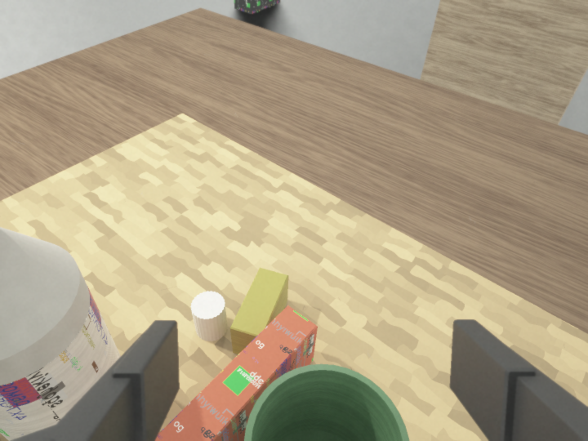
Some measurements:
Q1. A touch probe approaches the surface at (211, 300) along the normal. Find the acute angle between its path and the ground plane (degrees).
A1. 90

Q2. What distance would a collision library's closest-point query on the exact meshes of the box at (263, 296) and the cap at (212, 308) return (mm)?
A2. 11

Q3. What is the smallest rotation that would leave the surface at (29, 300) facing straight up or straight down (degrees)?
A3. 58

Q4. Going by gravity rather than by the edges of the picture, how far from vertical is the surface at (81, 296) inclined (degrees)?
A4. 0

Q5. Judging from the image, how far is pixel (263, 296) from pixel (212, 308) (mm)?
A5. 34

